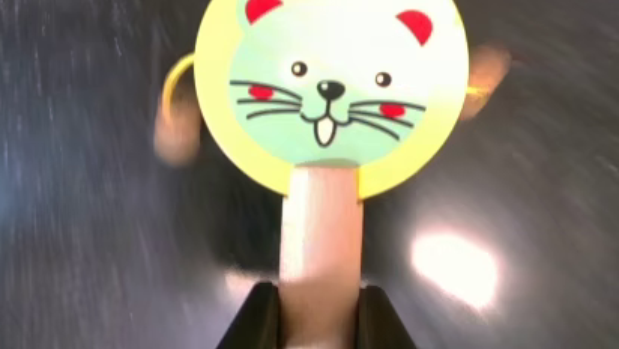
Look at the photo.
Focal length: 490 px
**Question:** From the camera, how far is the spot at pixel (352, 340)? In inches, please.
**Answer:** 3.5in

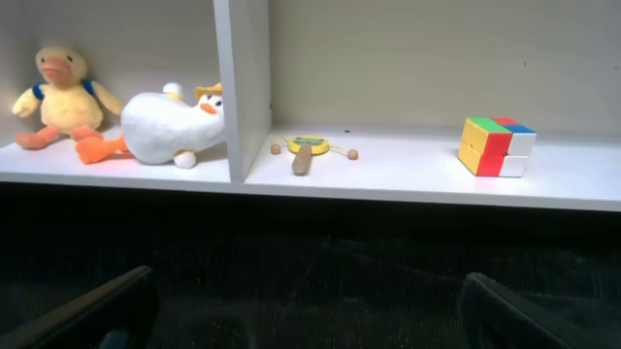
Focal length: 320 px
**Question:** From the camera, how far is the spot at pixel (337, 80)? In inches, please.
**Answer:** 17.4in

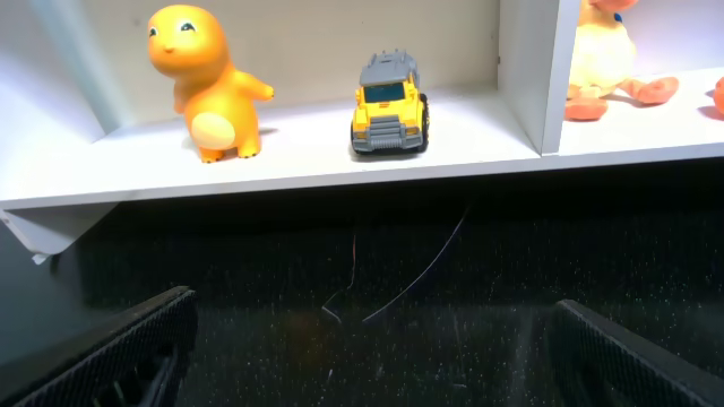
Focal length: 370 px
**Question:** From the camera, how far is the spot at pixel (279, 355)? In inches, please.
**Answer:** 10.6in

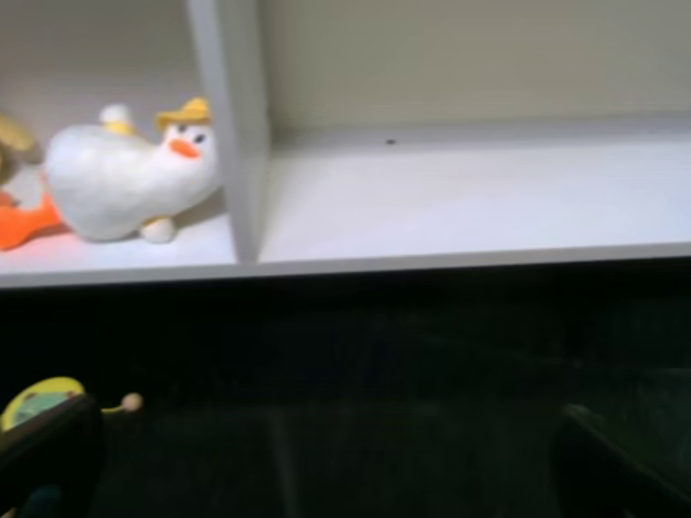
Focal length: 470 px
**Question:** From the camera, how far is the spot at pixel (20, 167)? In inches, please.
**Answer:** 15.4in

